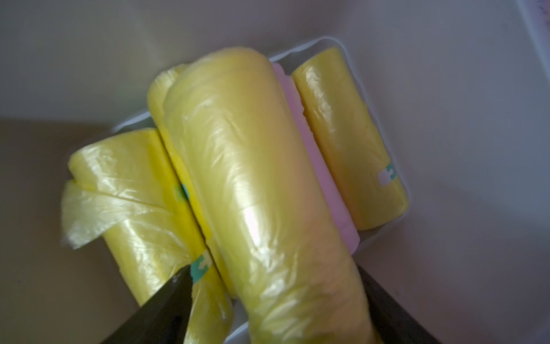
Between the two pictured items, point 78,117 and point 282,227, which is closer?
point 282,227

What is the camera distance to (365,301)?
73 millimetres

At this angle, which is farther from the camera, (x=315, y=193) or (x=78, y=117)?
(x=78, y=117)

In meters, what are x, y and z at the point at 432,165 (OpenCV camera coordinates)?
(0.138, -0.003, 0.164)

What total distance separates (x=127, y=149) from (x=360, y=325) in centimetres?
13.7

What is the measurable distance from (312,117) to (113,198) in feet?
0.436

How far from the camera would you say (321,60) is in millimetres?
137

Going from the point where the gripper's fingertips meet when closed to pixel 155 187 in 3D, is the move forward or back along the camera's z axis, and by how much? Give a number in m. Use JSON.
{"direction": "forward", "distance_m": 0.019}

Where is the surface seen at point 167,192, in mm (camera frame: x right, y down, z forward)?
(-62, 13, 117)

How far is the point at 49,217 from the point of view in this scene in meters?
0.122

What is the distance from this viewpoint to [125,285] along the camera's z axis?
0.149 m

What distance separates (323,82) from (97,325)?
20.8cm

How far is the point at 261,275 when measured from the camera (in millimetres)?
70

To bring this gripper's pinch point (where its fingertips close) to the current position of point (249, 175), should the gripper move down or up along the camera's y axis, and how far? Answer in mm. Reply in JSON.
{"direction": "up", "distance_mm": 49}

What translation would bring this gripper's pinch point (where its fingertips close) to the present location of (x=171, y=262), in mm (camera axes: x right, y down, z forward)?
(-57, -1, 14)

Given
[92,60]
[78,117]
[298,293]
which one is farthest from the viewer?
[78,117]

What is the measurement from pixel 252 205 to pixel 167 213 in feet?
0.226

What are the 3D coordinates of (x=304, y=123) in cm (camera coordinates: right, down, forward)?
(2.3, -2.9, 13.1)

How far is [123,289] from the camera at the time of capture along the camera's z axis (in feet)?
0.481

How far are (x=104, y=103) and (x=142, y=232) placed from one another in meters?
0.081

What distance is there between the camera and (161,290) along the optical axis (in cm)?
7.8

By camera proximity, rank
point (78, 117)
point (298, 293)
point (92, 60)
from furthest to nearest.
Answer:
point (78, 117) → point (92, 60) → point (298, 293)

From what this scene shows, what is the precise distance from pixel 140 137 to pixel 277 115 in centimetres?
8.9

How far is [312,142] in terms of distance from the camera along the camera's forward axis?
0.434 feet

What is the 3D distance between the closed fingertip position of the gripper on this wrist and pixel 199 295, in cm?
4.9

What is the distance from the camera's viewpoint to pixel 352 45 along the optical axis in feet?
0.581
